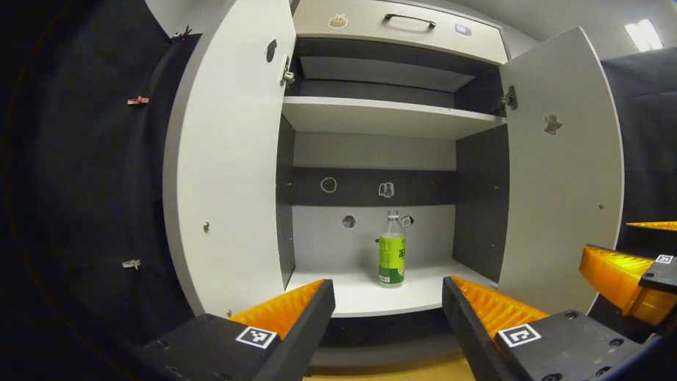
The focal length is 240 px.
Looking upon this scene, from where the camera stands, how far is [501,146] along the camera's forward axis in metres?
0.454

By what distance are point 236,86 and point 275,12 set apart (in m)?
0.162

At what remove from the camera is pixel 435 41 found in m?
0.387

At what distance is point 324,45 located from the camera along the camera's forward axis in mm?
428

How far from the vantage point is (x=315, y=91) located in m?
0.677

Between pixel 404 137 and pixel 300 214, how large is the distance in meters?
0.417

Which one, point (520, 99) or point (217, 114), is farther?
point (520, 99)

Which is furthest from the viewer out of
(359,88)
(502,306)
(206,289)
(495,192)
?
(359,88)

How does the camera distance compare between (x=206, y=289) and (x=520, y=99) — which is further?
(x=520, y=99)

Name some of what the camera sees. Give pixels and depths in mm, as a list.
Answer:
- dark handle (409, 18): 383 mm

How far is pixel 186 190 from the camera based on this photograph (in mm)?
146

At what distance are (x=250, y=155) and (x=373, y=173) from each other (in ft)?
1.552

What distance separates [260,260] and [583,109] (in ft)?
1.862

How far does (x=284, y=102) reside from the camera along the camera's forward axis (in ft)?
1.380

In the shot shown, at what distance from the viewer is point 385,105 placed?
0.431m

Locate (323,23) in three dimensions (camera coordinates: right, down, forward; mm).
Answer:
(-55, -397, 385)

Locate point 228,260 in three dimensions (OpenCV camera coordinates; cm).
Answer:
(-11.4, 8.1, 21.2)

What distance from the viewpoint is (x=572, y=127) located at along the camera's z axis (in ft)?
0.748
